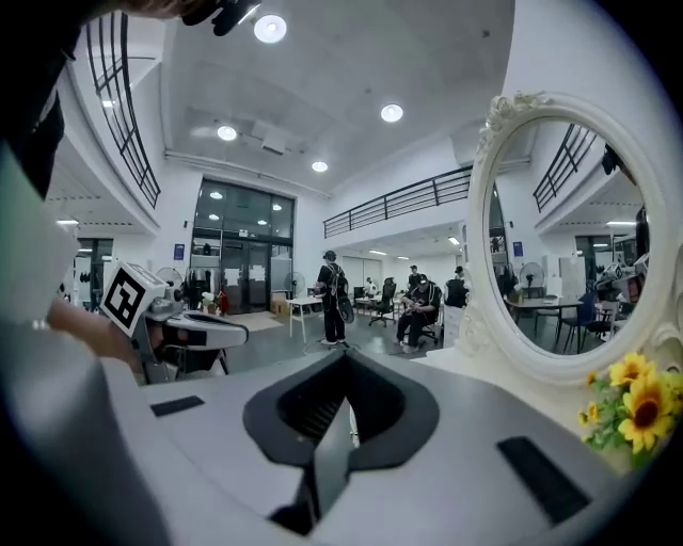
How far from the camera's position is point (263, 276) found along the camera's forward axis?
208.11 inches

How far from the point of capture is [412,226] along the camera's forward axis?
12.872 ft

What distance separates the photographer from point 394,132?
151.60 inches

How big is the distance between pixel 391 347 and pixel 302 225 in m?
5.442

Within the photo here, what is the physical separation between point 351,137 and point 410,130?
1.808 meters

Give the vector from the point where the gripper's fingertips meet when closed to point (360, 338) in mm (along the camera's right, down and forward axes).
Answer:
(291, 1250, 2847)

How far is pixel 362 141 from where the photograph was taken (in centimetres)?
439.0

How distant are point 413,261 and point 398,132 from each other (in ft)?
18.573

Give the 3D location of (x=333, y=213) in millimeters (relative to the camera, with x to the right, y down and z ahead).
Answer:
(-497, -2397, 6577)

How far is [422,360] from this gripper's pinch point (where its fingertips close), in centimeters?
72.1

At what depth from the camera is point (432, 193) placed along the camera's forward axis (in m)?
3.618

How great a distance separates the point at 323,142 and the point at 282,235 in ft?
11.867

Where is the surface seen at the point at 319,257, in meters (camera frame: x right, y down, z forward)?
(-1.072, -0.549, 6.669)

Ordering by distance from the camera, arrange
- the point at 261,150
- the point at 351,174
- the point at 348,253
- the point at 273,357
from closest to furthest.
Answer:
the point at 273,357
the point at 261,150
the point at 351,174
the point at 348,253

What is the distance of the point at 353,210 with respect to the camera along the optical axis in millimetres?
5707

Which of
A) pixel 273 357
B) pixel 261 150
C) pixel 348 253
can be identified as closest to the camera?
pixel 273 357

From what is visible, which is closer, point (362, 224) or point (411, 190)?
point (411, 190)

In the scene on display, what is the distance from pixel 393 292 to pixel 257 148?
601.6 cm

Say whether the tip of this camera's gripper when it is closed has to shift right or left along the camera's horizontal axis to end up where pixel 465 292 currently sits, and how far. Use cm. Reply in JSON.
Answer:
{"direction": "right", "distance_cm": 146.9}

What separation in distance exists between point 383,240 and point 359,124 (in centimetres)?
365.1

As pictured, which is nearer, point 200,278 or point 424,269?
point 200,278

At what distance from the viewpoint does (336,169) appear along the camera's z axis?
574.7 centimetres

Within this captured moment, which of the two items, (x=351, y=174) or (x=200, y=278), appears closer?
(x=200, y=278)

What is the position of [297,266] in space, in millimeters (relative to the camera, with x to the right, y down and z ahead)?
(-1821, -174, 5973)

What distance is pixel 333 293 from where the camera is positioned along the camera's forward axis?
2.597 meters

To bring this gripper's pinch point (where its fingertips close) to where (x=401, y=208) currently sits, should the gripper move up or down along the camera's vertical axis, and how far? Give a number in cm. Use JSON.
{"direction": "up", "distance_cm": 180.0}

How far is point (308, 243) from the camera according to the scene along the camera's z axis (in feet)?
20.888
